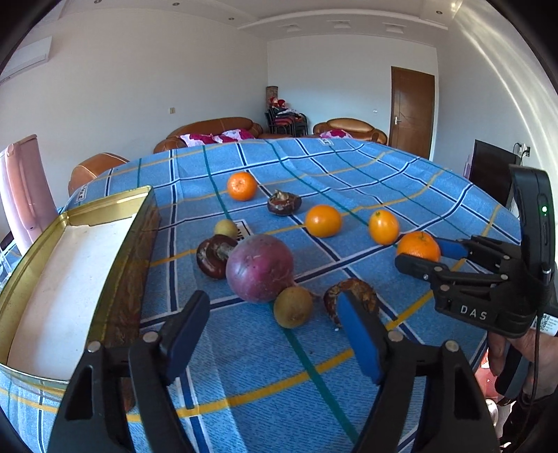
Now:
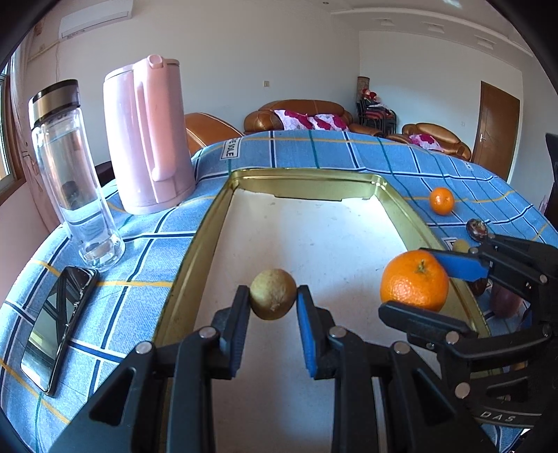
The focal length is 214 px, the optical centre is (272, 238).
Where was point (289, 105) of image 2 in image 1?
[195, 128]
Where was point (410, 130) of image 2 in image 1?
[321, 129]
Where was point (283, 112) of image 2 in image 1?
[188, 136]
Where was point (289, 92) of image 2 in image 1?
[196, 115]
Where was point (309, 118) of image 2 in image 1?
[214, 138]
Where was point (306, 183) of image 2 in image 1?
[103, 210]
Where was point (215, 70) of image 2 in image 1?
[122, 105]
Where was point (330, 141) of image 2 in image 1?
[154, 163]
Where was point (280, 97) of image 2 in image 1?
[187, 121]
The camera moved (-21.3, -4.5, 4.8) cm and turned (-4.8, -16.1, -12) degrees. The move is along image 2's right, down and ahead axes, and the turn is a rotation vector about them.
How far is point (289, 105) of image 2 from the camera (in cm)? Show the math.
Same point in image 1: (195, 128)
Lens distortion: too large to triangulate
Estimated depth ≈ 246.1 cm
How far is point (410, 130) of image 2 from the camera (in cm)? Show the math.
Same point in image 1: (321, 129)
Lens distortion: too large to triangulate
Estimated depth ≈ 283.9 cm
